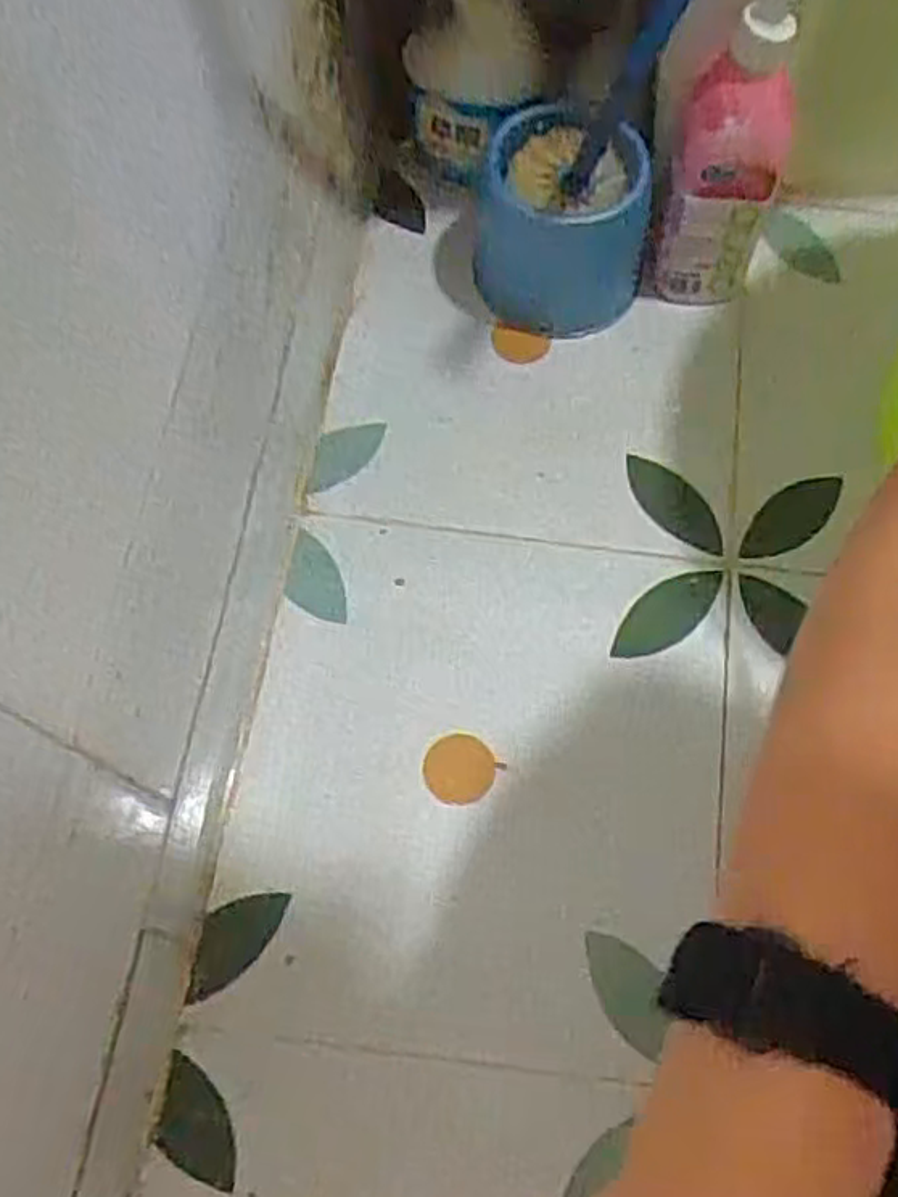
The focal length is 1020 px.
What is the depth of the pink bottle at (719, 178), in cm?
65.0
